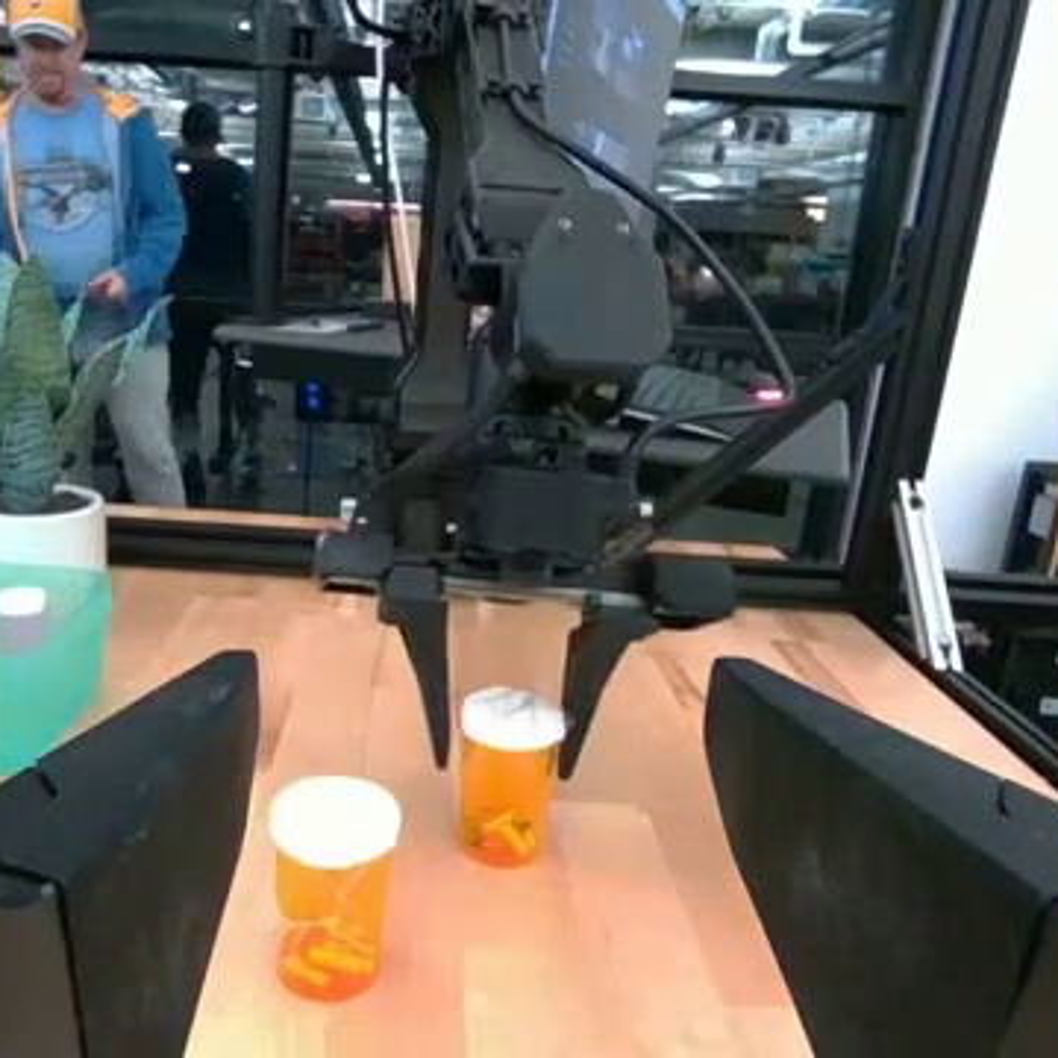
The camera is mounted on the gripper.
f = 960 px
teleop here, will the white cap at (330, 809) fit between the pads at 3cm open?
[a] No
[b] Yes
[a]
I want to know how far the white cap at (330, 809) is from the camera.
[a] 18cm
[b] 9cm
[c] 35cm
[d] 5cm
[c]
